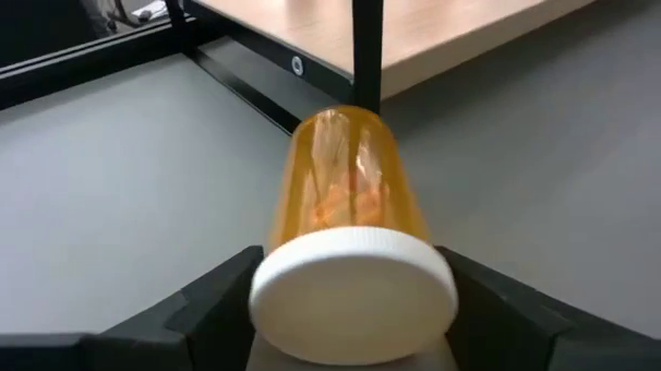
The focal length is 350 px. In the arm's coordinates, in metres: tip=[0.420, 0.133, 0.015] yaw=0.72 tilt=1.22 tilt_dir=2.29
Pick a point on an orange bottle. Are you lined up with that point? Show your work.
Orange bottle: at (338, 187)
Spot straight below the gripper: (347, 261)
Offset right in the picture ≈ -0.004 m
Offset up in the picture ≈ -0.002 m
Picture right, in the arm's axes = (cos(yaw), sin(yaw)) = (cos(0.72), sin(0.72)) = (0.752, 0.659)
Picture up, in the arm's axes = (-sin(yaw), cos(yaw)) = (-0.659, 0.752)
Move = offset right × picture right + offset up × picture up = -0.004 × (0.752, 0.659) + (-0.002) × (-0.659, 0.752) = (-0.002, -0.004) m
New position = tip + move = (0.420, 0.133) + (-0.002, -0.004) = (0.418, 0.129) m
Distance to move = √((-0.002)² + (-0.004)²) = 0.004 m
Lined up (within 0.02 m)? 0.004 < 0.02, so yes
